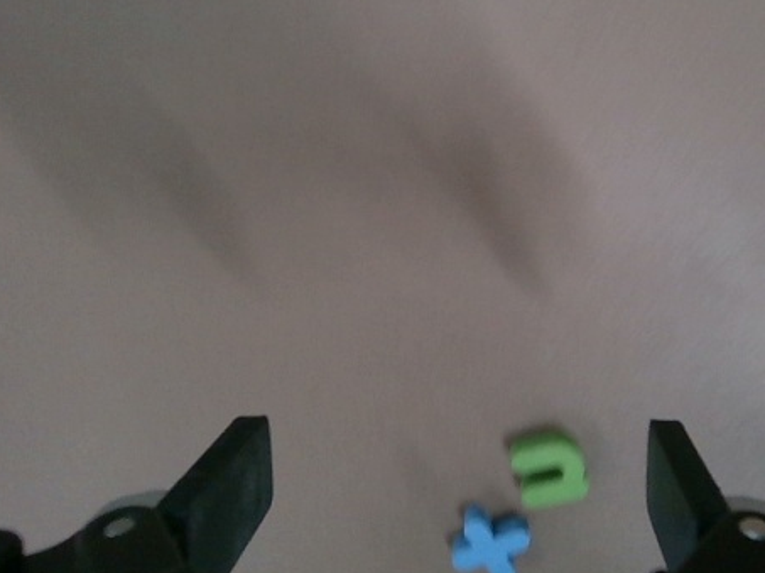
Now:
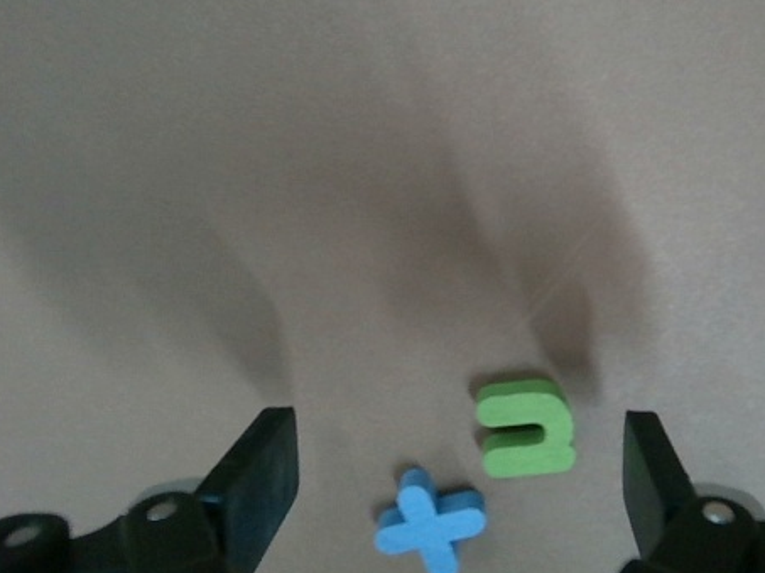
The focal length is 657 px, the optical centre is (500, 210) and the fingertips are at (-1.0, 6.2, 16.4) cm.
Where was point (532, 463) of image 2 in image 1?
[556, 496]
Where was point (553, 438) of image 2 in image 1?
[569, 477]
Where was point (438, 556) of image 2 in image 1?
[499, 569]
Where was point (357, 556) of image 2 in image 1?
out of view
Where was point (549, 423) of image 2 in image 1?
[565, 466]
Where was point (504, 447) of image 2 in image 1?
[534, 486]
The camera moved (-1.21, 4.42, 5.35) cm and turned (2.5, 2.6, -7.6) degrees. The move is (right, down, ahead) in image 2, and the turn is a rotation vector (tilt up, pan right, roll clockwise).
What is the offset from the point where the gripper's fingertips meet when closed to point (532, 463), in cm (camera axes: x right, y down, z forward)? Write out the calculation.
Match in image 1: (556, 496)
Lens distortion: small
With the camera's turn undone = (556, 496) rotated by (-2.5, -2.6, 7.6) degrees = (486, 533)
Parallax in y = 533 - 463 = 70 px
Pixels from centre = 533 - 210 = 323 px
Depth = (focal length * move down - pixels from centre * move ahead) / parallax = (657 * 4.42 - 323 * 5.35) / 70 = (2903.94 - 1728.05) / 70 = 1175.89 / 70 = 16.8 cm
Right of the camera = (x - centre x) * depth / focal length = (532 - 500) * 16.8 / 657 = 0.8 cm
Down from the camera = (y - centre y) * depth / focal length = (463 - 210) * 16.8 / 657 = 6.5 cm
From the fingertips = (right, down, depth) - fingertips = (0.8, 6.5, 16.8) - (-1.0, 6.2, 16.4) = (1.8, 0.3, 0.4) cm
Between the fingers? yes
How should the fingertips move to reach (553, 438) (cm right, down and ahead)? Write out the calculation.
Match in image 1: (569, 477)
Lens distortion: small
With the camera's turn undone = (569, 477) rotated by (-2.5, -2.6, 7.6) degrees = (502, 515)
Parallax in y = 515 - 438 = 77 px
Pixels from centre = 515 - 210 = 305 px
Depth = (focal length * move down - pixels from centre * move ahead) / parallax = (657 * 4.42 - 305 * 5.35) / 77 = (2903.94 - 1631.75) / 77 = 1272.19 / 77 = 16.5 cm
Right of the camera = (x - centre x) * depth / focal length = (553 - 500) * 16.5 / 657 = 1.3 cm
Down from the camera = (y - centre y) * depth / focal length = (438 - 210) * 16.5 / 657 = 5.7 cm
From the fingertips = (right, down, depth) - fingertips = (1.3, 5.7, 16.5) - (-1.0, 6.2, 16.4) = (2.3, -0.5, 0.1) cm
Between the fingers? maybe
